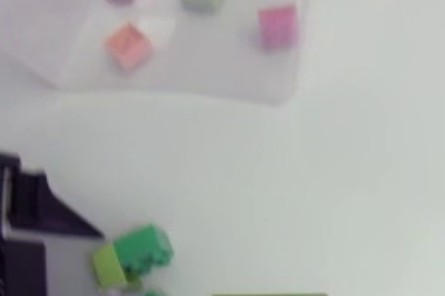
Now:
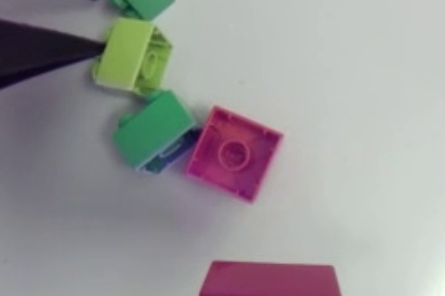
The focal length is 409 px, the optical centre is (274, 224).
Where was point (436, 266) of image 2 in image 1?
out of view
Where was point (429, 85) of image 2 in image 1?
[354, 275]
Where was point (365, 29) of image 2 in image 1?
[304, 244]
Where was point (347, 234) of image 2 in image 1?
out of view
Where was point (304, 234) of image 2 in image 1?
out of view
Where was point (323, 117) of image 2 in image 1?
out of view
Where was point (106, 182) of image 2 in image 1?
out of view
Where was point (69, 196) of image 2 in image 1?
out of view
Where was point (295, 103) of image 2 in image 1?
out of view
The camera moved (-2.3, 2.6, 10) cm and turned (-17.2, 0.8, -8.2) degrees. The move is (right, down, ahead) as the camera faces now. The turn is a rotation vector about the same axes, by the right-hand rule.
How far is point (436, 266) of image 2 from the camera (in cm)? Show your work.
Same point in image 1: out of view, so can't triangulate
Estimated depth ≈ 18.7 cm
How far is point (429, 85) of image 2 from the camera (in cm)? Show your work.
Same point in image 1: (354, 275)
Lens distortion: too large to triangulate
Estimated depth ≈ 18.0 cm
